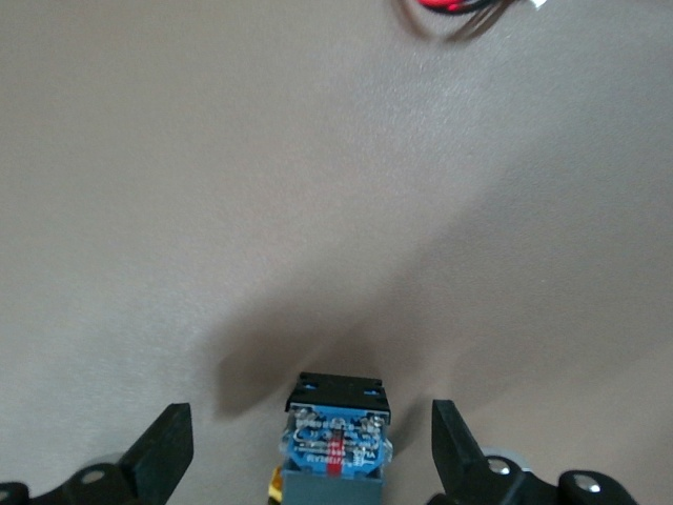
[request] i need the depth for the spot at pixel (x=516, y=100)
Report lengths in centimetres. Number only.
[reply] 15.0
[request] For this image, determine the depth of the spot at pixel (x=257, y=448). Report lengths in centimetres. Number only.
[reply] 16.1
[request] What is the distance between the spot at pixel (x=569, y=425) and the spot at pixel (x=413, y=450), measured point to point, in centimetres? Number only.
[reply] 6.2
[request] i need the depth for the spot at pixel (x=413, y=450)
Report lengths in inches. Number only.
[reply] 6.3
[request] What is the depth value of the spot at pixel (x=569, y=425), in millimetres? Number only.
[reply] 158
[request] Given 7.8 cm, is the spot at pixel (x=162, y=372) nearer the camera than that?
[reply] no
